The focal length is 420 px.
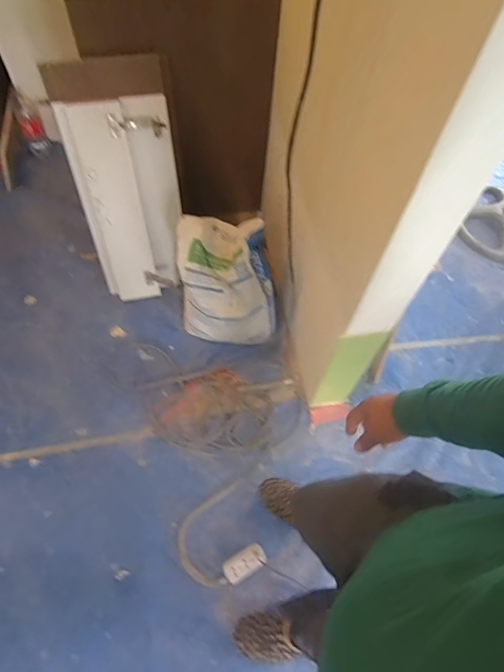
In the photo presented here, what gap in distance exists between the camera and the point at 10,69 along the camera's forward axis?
173.0cm

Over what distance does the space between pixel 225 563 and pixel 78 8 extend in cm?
151.9

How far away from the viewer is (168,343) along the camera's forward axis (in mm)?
1541

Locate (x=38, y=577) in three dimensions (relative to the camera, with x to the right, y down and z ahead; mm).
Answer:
(-591, 669, 1170)

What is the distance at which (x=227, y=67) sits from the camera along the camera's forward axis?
1.319 meters

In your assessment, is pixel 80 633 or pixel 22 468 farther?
pixel 22 468

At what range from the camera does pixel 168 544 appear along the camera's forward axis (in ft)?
4.028

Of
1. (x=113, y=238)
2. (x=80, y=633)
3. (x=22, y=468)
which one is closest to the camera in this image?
(x=80, y=633)

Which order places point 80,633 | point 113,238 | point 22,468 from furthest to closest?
1. point 113,238
2. point 22,468
3. point 80,633

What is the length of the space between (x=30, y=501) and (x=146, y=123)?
1.163 meters

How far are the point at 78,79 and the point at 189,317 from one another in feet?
2.488

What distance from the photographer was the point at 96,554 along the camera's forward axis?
1193mm

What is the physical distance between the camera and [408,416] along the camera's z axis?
0.529m

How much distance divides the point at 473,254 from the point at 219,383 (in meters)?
1.224

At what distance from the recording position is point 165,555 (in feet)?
3.976

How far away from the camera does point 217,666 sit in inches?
43.13

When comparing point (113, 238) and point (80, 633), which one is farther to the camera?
point (113, 238)

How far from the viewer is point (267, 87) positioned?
1.382 meters

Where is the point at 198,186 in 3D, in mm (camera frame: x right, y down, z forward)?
(-199, -554, 1565)

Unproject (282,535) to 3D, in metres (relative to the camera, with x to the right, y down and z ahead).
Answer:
(0.089, 0.584, 1.235)

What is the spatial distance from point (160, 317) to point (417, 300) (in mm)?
1022

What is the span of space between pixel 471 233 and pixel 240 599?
1656 mm

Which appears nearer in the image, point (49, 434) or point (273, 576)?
point (273, 576)
